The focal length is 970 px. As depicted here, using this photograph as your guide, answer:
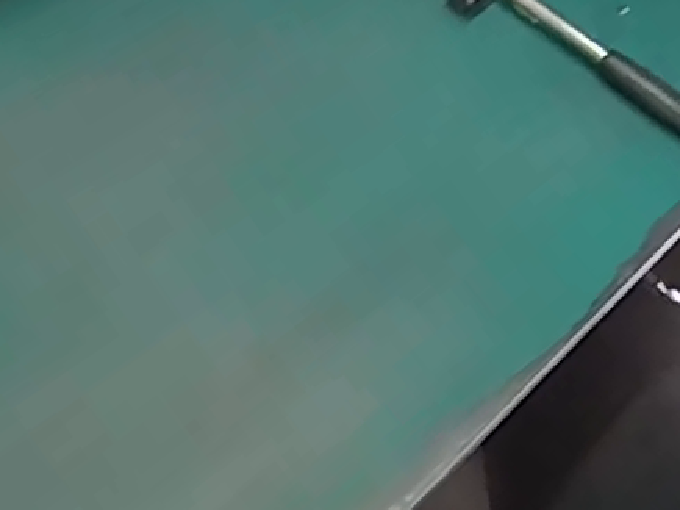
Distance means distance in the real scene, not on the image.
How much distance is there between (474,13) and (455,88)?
0.056 meters

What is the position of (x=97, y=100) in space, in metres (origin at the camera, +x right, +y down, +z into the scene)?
(-0.172, -0.113, 0.732)

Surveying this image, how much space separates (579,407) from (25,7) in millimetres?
504

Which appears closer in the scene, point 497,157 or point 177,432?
point 497,157

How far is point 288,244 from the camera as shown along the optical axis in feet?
2.420

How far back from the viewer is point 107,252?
74.9 centimetres

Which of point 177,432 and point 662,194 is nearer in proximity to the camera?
point 662,194

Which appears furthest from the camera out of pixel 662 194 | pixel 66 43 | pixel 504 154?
pixel 66 43

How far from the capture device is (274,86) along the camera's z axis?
0.715m

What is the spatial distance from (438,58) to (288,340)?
23.7cm

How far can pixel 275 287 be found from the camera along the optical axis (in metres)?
0.745

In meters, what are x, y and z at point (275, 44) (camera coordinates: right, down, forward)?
(-0.047, -0.151, 0.704)

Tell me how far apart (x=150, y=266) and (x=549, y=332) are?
0.293 meters

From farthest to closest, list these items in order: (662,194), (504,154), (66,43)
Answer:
(66,43)
(504,154)
(662,194)

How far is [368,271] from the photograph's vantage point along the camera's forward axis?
72.5 cm

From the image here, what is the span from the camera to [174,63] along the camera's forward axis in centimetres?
72.2

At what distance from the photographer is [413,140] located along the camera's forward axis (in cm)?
68.6

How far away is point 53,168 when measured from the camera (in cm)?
73.8

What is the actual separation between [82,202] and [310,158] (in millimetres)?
164

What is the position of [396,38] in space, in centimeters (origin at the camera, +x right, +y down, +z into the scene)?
(3.7, -15.0, 66.7)

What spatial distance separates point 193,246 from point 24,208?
116 millimetres

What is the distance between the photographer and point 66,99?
2.398 ft
